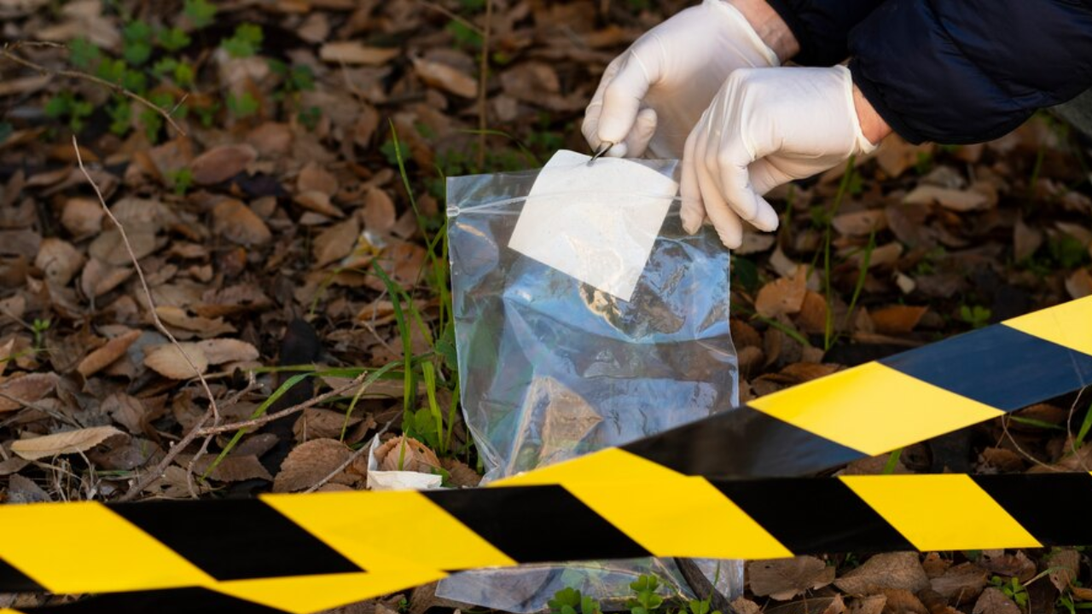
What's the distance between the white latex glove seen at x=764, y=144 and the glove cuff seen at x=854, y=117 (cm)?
approx. 7.2 centimeters

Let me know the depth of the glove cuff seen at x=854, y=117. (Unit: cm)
approx. 113.2 centimeters

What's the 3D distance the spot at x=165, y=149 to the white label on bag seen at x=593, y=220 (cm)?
approx. 53.4 centimeters

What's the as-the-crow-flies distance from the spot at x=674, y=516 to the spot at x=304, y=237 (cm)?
approx. 61.1 centimeters

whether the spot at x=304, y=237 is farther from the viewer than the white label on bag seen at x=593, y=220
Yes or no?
yes

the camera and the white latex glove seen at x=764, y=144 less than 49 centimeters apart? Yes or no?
no

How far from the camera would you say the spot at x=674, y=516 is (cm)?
approx. 90.3 centimeters

